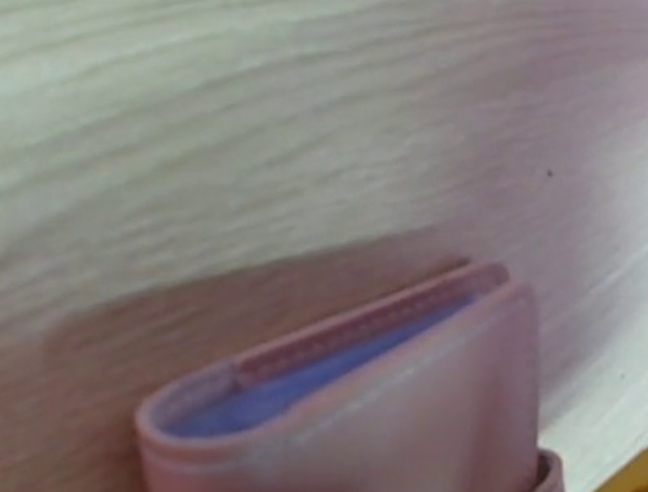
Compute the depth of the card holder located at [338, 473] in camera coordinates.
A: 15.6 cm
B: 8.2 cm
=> B
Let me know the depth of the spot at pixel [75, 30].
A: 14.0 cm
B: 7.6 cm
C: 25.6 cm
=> B
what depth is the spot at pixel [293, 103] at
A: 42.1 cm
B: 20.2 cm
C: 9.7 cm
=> C
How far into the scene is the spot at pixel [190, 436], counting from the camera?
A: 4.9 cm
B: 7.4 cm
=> B
